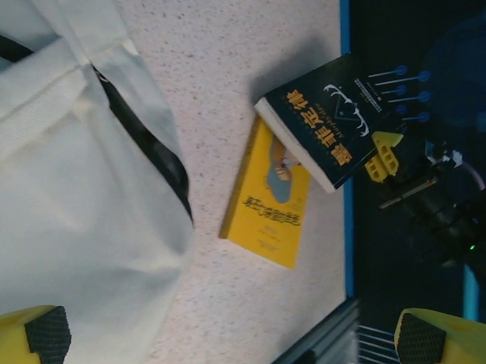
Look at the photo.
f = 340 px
In the camera image, if the gripper moves a little to the left, is it moving toward or away from the book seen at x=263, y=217? Answer in JSON.
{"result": "away from"}
If the book switched sides relative to the gripper, would it end up on the camera's right? Answer in JSON.
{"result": "no"}
